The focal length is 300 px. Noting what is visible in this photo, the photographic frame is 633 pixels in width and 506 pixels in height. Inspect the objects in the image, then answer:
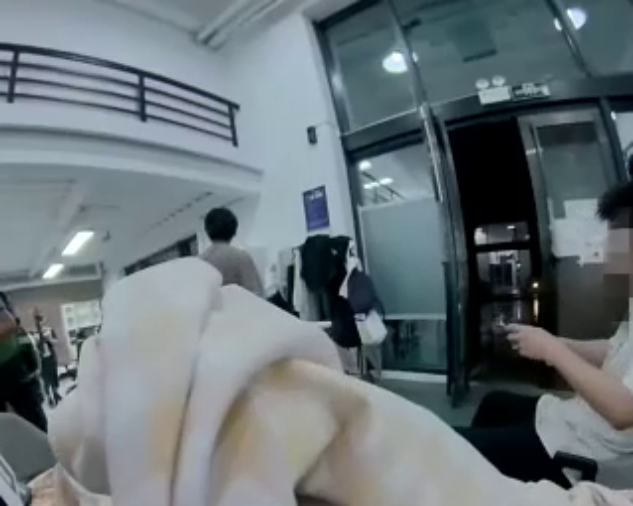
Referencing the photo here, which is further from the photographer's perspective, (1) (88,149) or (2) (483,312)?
(2) (483,312)

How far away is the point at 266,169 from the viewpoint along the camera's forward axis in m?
3.691

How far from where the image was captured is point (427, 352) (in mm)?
3076

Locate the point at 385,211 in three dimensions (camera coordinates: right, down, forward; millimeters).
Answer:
(741, -455, 3367)

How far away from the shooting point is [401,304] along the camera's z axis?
3234 mm

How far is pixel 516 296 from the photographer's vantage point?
8.566 feet

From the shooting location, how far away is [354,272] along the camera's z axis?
279.8 centimetres

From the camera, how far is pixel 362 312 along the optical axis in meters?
2.675

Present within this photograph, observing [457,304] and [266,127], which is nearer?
[457,304]

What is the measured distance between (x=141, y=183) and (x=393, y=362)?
10.843ft

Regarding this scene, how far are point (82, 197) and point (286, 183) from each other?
88.38 inches

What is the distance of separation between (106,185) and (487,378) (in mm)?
4219

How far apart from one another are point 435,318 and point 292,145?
2423mm

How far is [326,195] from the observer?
330.3 cm

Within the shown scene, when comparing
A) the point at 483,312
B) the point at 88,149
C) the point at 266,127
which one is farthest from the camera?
the point at 266,127

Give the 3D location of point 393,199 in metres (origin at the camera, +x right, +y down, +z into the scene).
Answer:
(0.818, -0.579, 3.335)

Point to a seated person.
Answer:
(632, 381)

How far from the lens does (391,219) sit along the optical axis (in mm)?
3331
